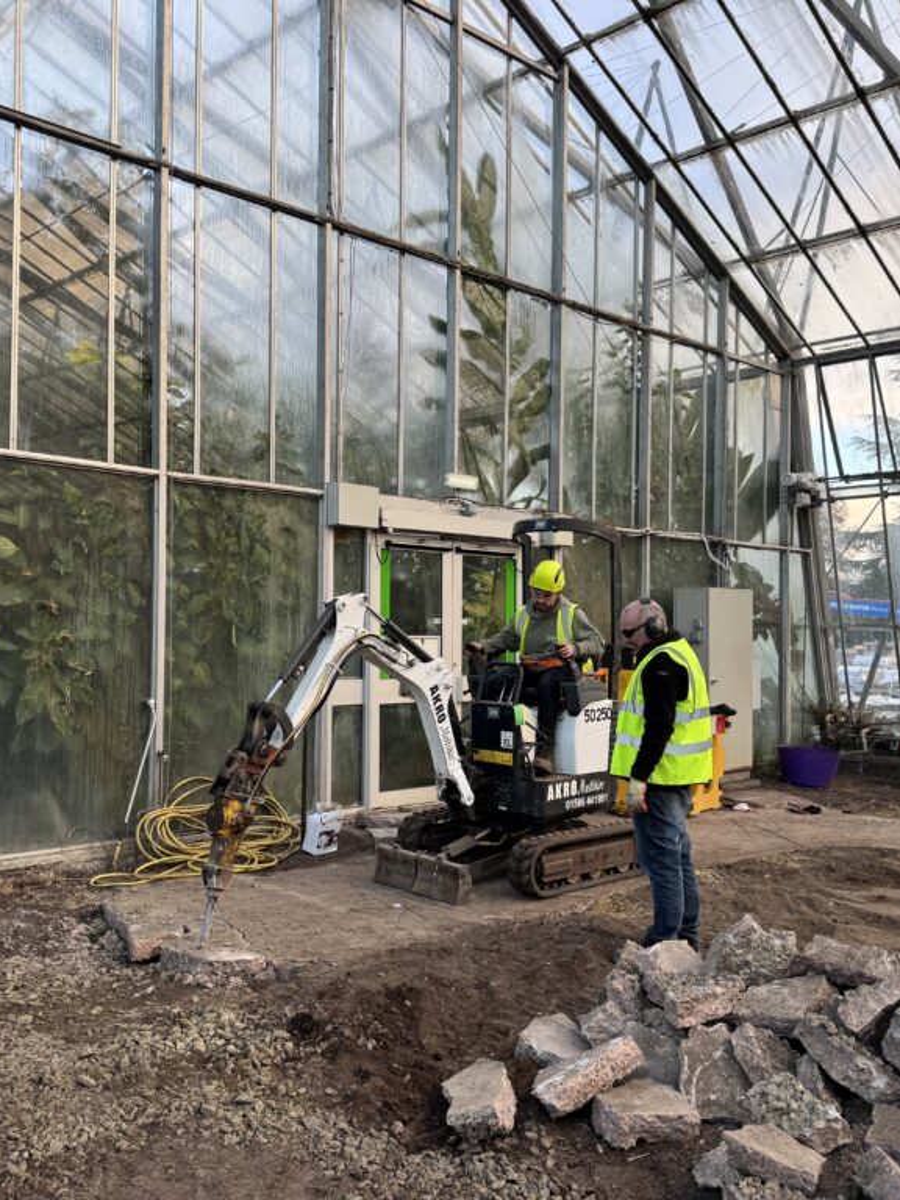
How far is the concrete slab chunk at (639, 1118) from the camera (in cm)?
367.2
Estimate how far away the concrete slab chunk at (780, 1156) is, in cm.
332.8
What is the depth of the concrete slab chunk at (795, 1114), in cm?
363.7
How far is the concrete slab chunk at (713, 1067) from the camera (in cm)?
389.5
